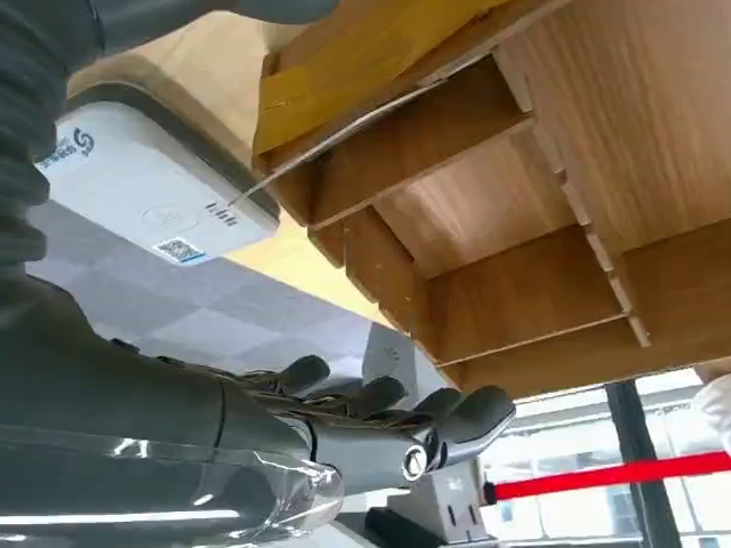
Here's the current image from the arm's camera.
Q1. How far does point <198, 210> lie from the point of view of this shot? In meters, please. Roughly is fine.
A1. About 0.29 m

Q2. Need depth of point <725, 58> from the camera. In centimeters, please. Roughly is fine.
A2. About 18 cm

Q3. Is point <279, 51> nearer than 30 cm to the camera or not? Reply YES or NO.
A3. YES

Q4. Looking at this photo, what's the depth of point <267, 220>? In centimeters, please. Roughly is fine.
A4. About 31 cm

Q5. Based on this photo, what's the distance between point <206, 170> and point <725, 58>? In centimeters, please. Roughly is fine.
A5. About 24 cm

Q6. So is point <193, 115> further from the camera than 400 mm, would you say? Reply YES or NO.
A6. NO

